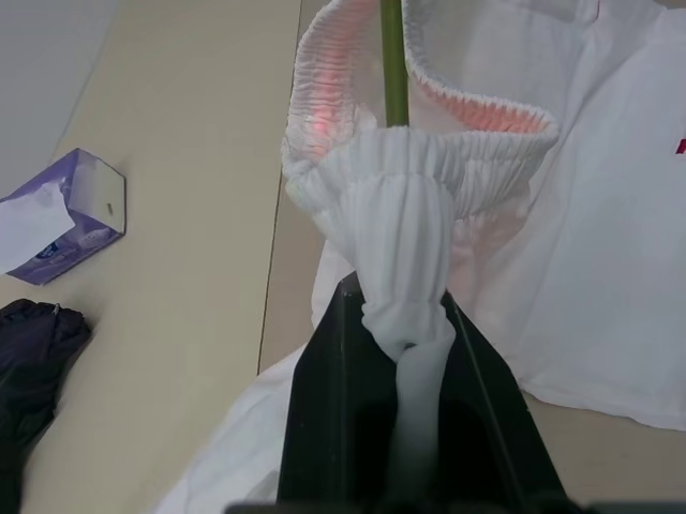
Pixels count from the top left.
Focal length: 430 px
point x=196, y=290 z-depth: 34 cm
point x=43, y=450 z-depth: 34 cm
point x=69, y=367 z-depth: 37 cm
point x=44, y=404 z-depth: 34 cm
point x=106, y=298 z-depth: 39 cm
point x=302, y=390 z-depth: 6 cm
